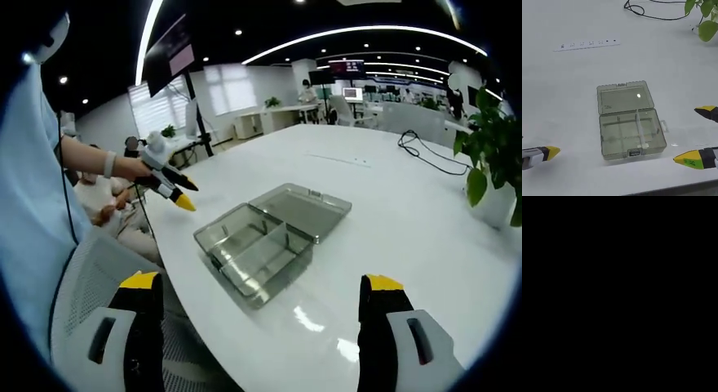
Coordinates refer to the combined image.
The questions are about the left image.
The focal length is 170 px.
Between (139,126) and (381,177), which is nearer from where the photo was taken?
(381,177)

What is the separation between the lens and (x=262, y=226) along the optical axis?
30.9 cm

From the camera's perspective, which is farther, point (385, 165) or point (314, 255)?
point (385, 165)

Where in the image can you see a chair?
(98, 277)

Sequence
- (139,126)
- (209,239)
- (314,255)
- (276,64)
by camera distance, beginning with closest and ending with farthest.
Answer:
(314,255) → (209,239) → (139,126) → (276,64)

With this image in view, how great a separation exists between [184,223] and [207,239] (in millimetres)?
139

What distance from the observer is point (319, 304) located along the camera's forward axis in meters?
0.17

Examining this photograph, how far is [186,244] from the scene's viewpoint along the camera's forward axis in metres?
0.32

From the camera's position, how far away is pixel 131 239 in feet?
2.62

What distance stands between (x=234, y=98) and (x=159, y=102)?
7.317 feet

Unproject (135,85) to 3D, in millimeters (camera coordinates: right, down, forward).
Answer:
(-3422, -3091, 2920)

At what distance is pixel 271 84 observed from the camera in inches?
196.16

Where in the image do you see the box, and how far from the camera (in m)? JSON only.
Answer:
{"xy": [257, 245], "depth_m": 0.222}

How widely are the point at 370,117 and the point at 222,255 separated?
248.4 centimetres

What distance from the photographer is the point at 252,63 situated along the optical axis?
4.34m

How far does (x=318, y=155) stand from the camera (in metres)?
0.59

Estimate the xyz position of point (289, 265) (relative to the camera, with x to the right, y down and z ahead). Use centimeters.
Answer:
(3.2, 7.5, 18.8)

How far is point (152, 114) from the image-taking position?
11.654 ft

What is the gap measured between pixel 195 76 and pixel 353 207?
534.8cm
